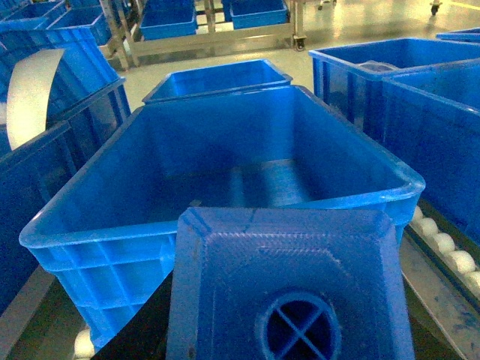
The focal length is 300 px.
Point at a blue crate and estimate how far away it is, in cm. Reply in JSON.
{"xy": [253, 74], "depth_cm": 99.5}
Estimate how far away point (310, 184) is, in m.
0.551
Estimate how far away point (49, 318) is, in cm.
37.2
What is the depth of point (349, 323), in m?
0.057
